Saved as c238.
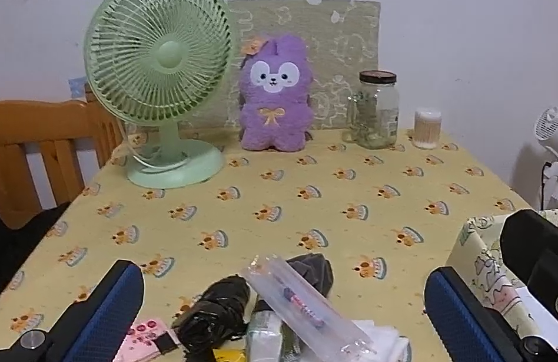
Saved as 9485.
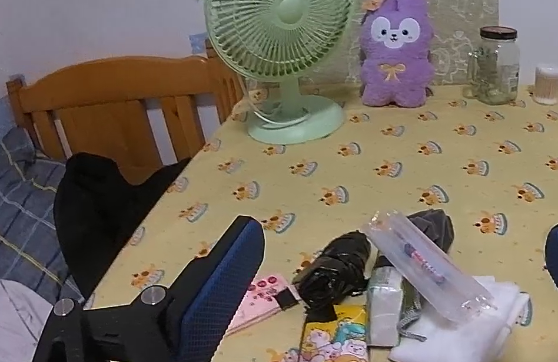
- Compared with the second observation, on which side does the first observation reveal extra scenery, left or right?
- right
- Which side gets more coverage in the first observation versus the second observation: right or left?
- right
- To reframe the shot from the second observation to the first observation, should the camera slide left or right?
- right
